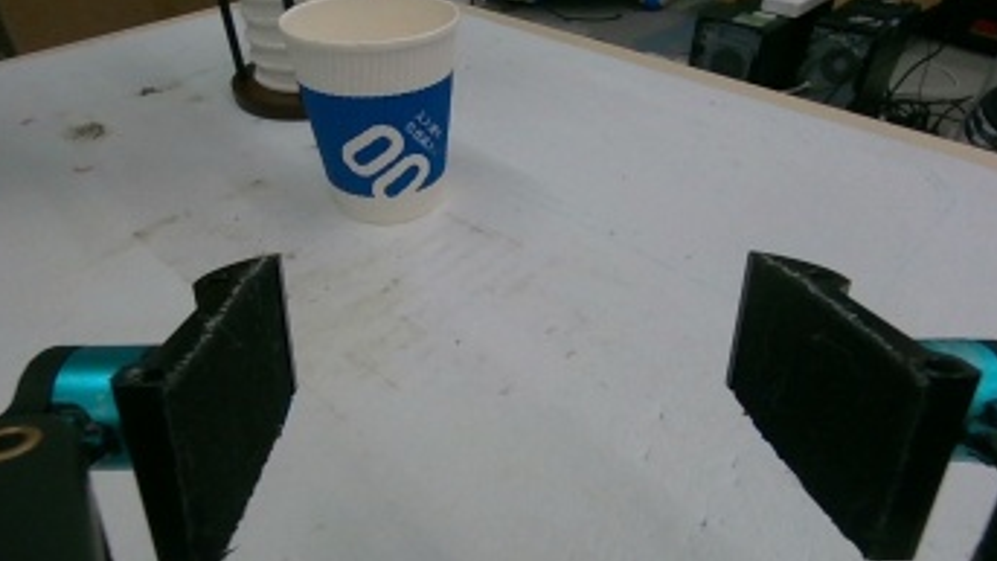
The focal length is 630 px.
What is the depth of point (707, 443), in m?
0.215
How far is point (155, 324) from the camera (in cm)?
26.6
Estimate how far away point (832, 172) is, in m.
0.347
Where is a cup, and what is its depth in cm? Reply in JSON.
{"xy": [379, 56], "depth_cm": 25.6}
